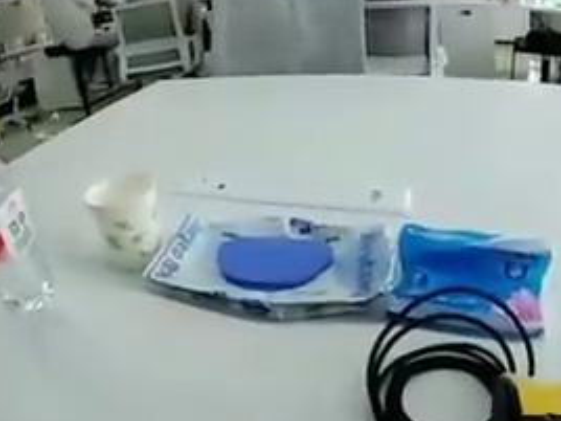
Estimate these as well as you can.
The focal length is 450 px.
At its longest, the paper cup measures roughly 10 cm.
The span of the paper cup from edge to edge is 6 cm.
The estimated depth of the paper cup from the camera is 43 cm.
